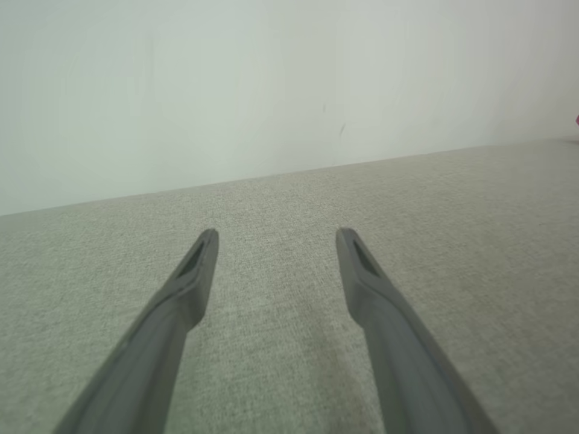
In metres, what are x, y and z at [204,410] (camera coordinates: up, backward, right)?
(-0.069, -0.098, -0.030)

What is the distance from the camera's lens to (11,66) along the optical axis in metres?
0.32

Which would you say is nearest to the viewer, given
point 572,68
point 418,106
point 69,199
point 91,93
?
point 91,93

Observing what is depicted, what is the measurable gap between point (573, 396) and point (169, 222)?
233 millimetres

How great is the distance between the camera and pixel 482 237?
7.35 inches

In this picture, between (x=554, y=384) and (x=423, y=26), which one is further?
(x=423, y=26)

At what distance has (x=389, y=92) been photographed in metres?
0.48

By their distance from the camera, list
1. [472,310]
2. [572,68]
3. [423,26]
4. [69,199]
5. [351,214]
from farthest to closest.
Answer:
[572,68] → [423,26] → [69,199] → [351,214] → [472,310]

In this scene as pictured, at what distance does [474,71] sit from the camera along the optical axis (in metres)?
0.51

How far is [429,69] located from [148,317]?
553 mm

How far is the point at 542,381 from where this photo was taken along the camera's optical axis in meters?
0.11

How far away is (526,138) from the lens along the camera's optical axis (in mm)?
605

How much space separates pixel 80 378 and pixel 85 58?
1.271 ft

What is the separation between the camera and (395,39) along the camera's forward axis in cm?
44.4

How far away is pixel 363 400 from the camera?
0.10 m

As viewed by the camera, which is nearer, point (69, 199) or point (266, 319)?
point (266, 319)

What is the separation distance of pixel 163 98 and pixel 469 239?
388mm

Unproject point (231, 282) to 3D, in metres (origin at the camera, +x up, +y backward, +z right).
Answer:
(-0.035, -0.154, -0.031)

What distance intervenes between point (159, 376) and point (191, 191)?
0.24m

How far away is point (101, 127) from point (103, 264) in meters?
0.29

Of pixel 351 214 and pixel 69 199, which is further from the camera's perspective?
pixel 69 199

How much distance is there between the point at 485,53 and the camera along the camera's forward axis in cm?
49.7

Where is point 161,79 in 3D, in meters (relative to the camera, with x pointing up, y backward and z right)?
(0.181, -0.377, -0.168)
